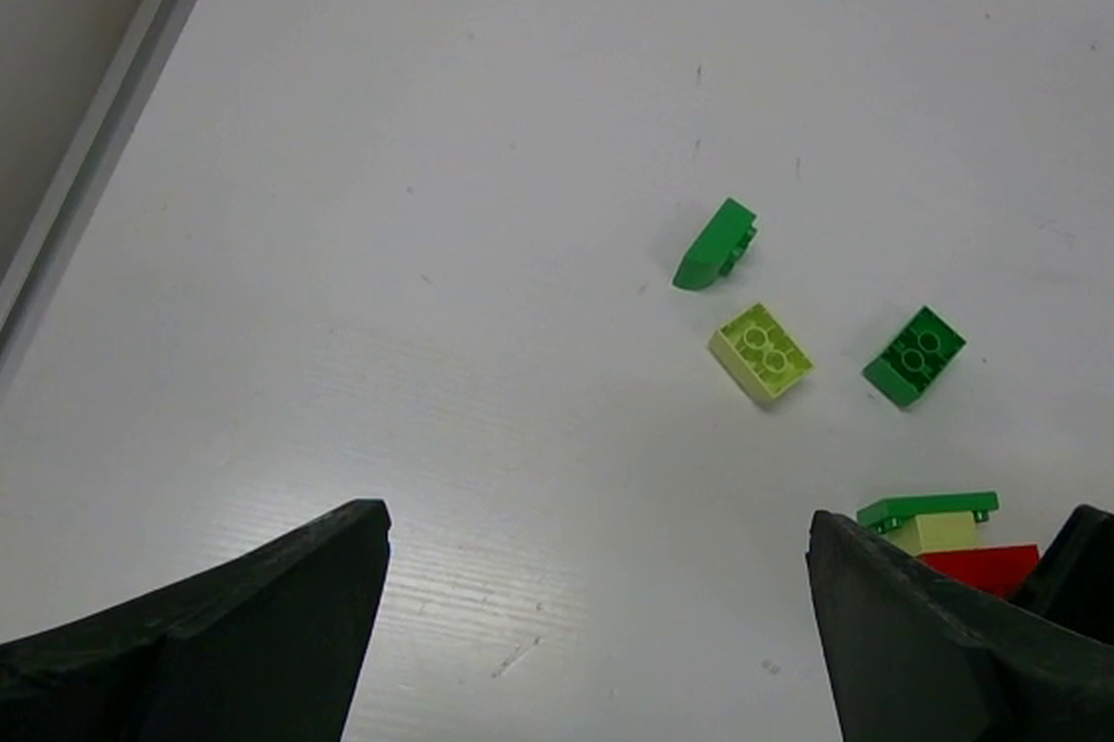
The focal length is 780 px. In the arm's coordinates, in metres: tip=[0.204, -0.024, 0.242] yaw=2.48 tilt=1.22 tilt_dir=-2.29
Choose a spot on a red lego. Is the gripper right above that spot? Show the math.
Red lego: pixel (992, 570)
Spot straight below the gripper: (529, 632)
Error right in the picture ≈ 0.223 m
Error up in the picture ≈ 0.031 m
Picture right, in the arm's axes = (cos(yaw), sin(yaw)) = (cos(2.48), sin(2.48)) = (-0.789, 0.614)
Picture up, in the arm's axes = (-sin(yaw), cos(yaw)) = (-0.614, -0.789)
Move = error right × picture right + error up × picture up = 0.223 × (-0.789, 0.614) + 0.031 × (-0.614, -0.789) = (-0.195, 0.112) m
New position = tip + move = (0.204, -0.024) + (-0.195, 0.112) = (0.009, 0.088) m
Distance to move = √((-0.195)² + 0.112²) = 0.225 m
Lined up (within 0.02 m)? 0.225 ≥ 0.02, so no
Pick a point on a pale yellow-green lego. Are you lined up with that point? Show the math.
Pale yellow-green lego: pixel (754, 351)
Spot straight below the gripper: (529, 632)
Error right in the picture ≈ 0.110 m
Error up in the picture ≈ 0.145 m
Picture right, in the arm's axes = (cos(yaw), sin(yaw)) = (cos(2.48), sin(2.48)) = (-0.789, 0.614)
Picture up, in the arm's axes = (-sin(yaw), cos(yaw)) = (-0.614, -0.789)
Move = error right × picture right + error up × picture up = 0.110 × (-0.789, 0.614) + 0.145 × (-0.614, -0.789) = (-0.176, -0.047) m
New position = tip + move = (0.204, -0.024) + (-0.176, -0.047) = (0.028, -0.071) m
Distance to move = √((-0.176)² + (-0.047)²) = 0.182 m
Lined up (within 0.02 m)? 0.182 ≥ 0.02, so no
